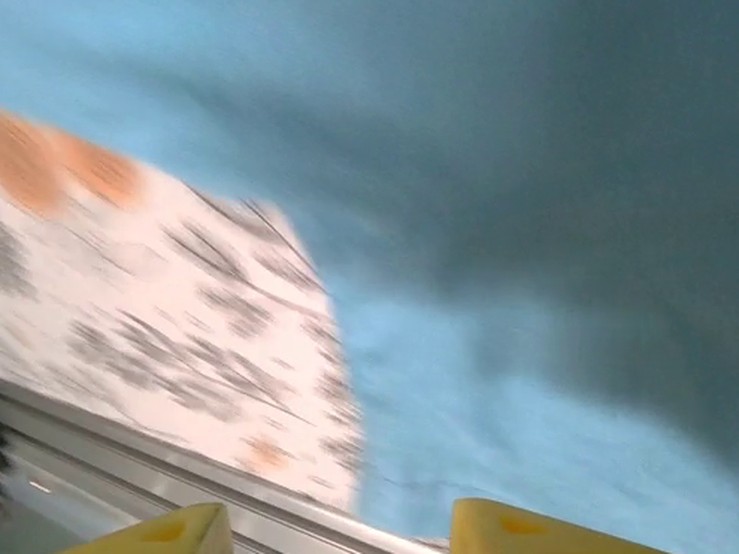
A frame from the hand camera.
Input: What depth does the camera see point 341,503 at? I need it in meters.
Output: 0.174 meters
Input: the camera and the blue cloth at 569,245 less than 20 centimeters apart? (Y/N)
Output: Y
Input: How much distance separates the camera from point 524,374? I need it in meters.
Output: 0.114 meters
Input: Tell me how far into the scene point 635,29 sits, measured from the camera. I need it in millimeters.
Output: 77 millimeters
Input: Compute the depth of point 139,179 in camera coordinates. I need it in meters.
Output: 0.143 meters
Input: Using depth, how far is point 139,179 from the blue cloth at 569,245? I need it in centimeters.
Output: 10.3 centimeters
